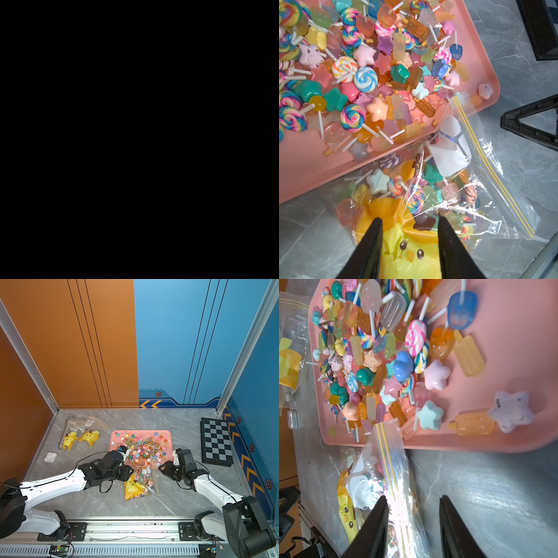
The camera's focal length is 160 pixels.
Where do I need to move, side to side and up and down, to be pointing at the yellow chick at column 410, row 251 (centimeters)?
0 cm to the left; 5 cm down

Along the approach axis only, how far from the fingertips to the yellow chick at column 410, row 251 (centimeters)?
1 cm

